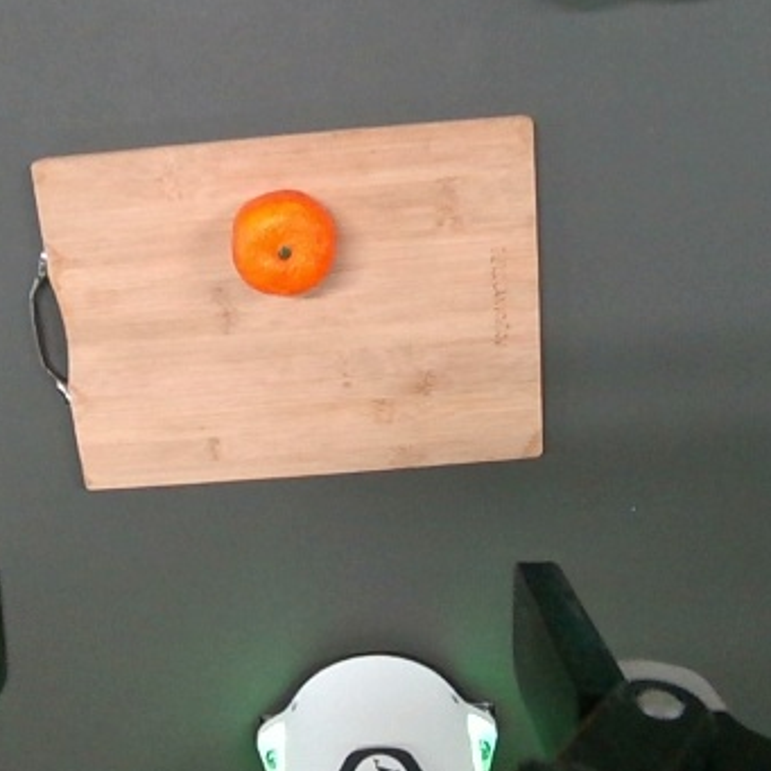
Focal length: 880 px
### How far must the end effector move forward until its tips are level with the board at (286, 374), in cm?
44.6 cm.

